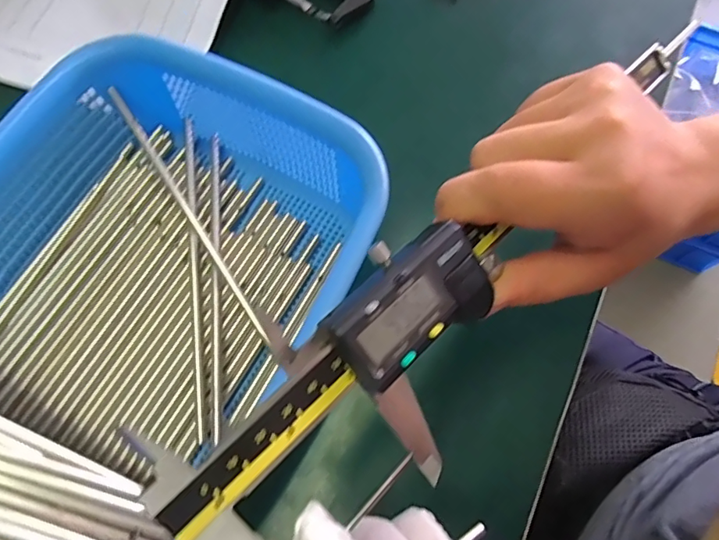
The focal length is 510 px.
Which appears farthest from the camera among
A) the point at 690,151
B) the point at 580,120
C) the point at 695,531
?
the point at 695,531

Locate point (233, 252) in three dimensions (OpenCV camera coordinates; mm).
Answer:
(-77, -11, 322)

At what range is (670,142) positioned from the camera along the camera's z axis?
0.196m

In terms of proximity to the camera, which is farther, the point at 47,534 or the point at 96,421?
the point at 96,421

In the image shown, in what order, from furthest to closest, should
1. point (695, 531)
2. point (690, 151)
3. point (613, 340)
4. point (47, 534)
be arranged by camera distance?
point (613, 340) > point (695, 531) > point (47, 534) > point (690, 151)

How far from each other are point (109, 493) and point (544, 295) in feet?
0.754

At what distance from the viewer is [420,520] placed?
0.199 meters

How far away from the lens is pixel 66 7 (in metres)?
0.398

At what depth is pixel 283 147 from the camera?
0.340m

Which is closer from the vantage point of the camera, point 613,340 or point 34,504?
point 34,504

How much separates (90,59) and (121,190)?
7.9cm

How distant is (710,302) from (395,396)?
1053 mm

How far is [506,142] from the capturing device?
0.610ft

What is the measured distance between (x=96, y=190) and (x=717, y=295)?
3.589 feet

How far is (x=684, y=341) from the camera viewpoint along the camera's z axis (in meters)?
0.979

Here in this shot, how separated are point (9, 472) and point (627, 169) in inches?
11.80

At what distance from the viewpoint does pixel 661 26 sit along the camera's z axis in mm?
386

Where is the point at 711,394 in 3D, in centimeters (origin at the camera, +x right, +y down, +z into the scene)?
(29.2, 10.3, 40.9)

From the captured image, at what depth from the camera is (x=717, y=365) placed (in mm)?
960

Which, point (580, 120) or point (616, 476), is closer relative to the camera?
point (580, 120)

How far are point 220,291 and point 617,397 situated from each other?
30.0cm

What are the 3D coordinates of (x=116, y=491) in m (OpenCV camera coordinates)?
(-0.120, 0.110, 0.262)

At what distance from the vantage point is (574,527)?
1.161 ft
